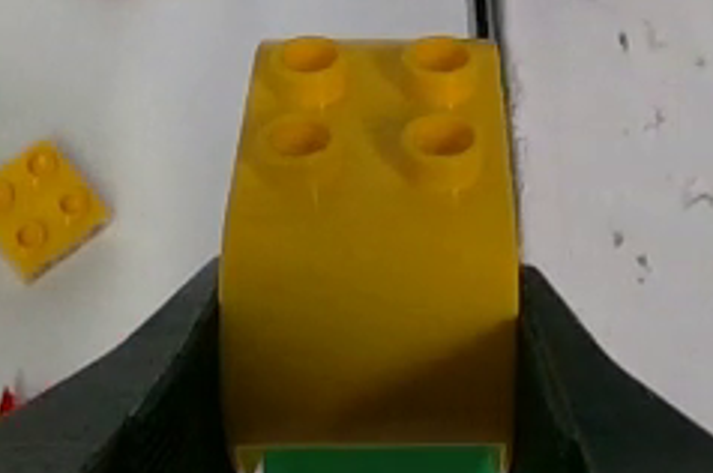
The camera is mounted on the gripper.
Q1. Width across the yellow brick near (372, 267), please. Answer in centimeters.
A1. 3.1 centimeters

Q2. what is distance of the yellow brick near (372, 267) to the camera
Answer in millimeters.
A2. 123 millimeters

